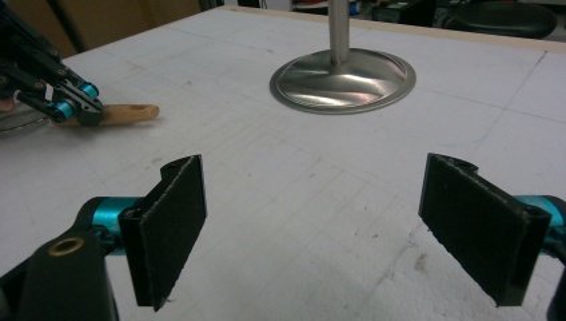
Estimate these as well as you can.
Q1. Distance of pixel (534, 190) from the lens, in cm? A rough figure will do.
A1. Approx. 16cm.

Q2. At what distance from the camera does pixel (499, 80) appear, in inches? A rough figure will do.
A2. Approx. 10in.

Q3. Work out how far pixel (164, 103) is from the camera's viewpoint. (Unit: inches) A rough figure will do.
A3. Approx. 12in.

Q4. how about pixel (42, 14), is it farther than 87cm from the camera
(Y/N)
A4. Y.

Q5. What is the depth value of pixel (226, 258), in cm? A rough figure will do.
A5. Approx. 16cm.

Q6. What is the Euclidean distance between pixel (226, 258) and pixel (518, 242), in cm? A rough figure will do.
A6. Approx. 13cm.

